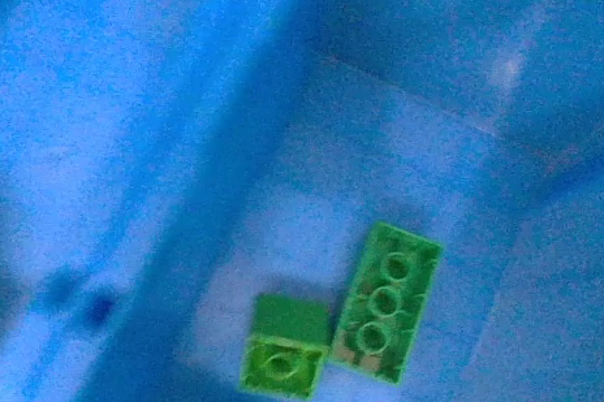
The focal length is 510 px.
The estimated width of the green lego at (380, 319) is 3.1cm.
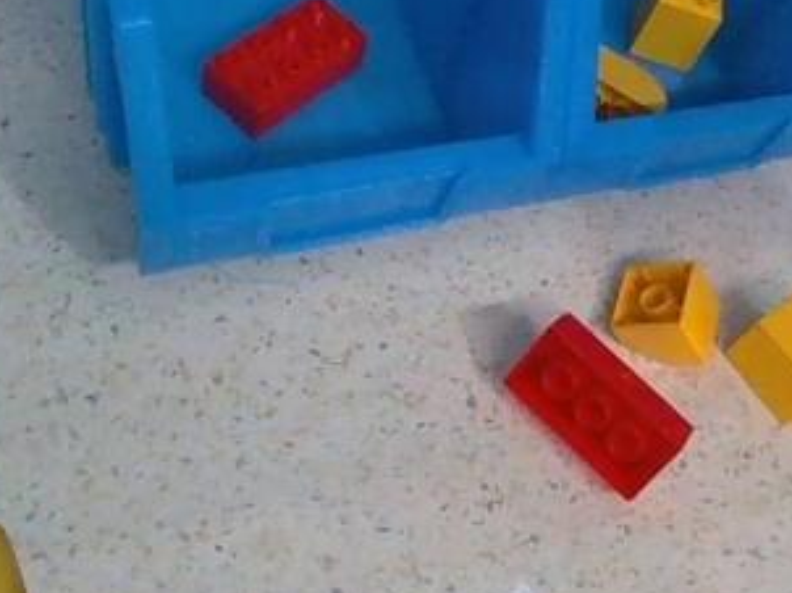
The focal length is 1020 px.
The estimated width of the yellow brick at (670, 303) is 4.2cm.
